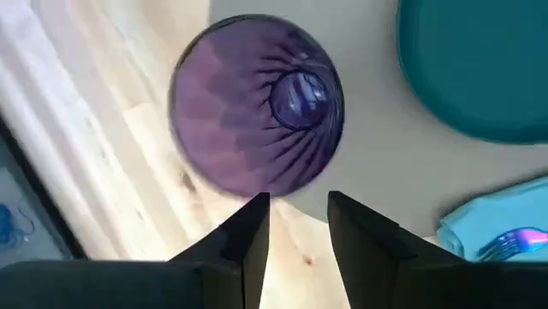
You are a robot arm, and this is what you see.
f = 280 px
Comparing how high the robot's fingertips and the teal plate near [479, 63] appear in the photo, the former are lower.
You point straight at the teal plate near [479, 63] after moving 16.1 centimeters to the right and 5.1 centimeters up.
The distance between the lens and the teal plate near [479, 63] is 23.2 centimeters.
